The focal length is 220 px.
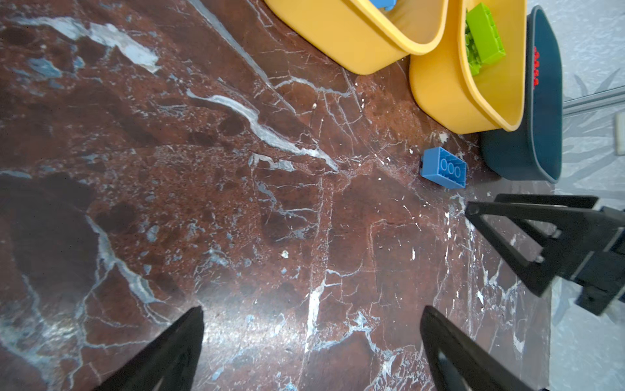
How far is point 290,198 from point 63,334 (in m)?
0.140

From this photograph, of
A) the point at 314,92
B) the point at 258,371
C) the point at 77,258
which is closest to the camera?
the point at 77,258

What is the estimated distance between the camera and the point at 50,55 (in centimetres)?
10.9

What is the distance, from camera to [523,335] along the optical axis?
1.434 ft

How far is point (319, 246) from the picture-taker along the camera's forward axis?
18.9cm

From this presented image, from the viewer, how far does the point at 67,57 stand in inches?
4.42

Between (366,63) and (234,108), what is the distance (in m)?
0.118

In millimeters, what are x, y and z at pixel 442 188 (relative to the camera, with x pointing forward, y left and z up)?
(296, -177, 7)

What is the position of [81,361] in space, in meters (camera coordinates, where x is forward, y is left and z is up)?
(0.111, 0.117, -0.079)

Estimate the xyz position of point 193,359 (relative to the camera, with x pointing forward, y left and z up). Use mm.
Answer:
(87, 47, -61)

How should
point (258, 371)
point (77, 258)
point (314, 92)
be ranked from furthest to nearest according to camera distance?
1. point (314, 92)
2. point (258, 371)
3. point (77, 258)

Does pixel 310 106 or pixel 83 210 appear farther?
pixel 310 106

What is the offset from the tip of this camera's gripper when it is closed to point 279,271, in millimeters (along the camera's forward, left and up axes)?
(75, 24, -5)

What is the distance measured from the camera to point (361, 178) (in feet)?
0.715

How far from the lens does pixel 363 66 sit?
19.6 cm

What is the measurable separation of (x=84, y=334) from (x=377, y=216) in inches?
8.78

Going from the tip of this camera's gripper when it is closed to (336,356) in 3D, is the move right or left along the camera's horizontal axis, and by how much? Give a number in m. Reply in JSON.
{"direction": "right", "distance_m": 0.023}

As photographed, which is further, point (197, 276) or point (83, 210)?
point (197, 276)

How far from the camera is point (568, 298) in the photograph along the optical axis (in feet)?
1.871

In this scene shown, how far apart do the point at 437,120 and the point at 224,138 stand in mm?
258

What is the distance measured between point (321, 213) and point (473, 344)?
132 mm

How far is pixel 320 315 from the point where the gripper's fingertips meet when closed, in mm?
104

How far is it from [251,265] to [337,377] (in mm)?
128

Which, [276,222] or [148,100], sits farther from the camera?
[276,222]

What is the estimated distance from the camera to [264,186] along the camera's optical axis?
16.5 centimetres

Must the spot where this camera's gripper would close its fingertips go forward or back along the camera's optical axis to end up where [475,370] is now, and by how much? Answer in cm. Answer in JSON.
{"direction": "back", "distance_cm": 3.2}

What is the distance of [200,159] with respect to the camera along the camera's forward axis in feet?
0.470
